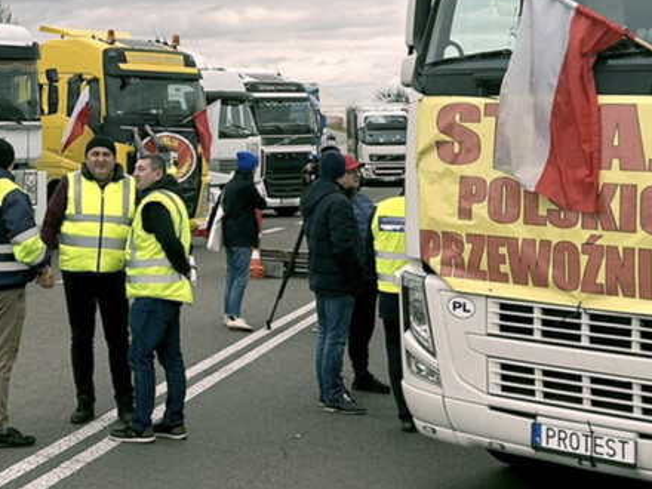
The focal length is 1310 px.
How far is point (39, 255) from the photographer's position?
7.85 metres

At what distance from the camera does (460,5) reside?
6.22 meters

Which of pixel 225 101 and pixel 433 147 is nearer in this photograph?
pixel 433 147

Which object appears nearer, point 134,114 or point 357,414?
point 357,414

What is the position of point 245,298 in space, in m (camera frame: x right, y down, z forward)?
(-0.92, 0.62, 15.06)

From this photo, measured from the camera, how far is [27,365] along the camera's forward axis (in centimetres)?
1079

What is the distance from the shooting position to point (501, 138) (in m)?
5.77

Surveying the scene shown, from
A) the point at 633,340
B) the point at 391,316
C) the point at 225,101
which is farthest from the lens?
the point at 225,101

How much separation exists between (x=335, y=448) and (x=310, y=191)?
2.03 meters

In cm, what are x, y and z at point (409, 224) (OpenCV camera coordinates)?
(41, -10, 633)

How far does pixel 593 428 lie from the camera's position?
5594 millimetres

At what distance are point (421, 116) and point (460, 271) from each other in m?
0.75

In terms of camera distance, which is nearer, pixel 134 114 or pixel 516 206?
pixel 516 206

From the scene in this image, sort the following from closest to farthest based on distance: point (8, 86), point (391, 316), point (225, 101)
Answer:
1. point (391, 316)
2. point (8, 86)
3. point (225, 101)

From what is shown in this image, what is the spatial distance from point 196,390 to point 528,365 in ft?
14.1

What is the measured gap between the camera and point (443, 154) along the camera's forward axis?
603 cm

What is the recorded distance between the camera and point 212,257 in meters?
20.4

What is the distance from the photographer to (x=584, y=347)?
5618 mm

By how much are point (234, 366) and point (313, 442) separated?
2685mm

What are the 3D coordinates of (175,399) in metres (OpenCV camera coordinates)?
(-0.92, 0.95, 8.08)

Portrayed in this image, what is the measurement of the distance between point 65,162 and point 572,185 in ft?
57.2

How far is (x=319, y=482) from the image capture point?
277 inches

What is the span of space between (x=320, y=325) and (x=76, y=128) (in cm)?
1155
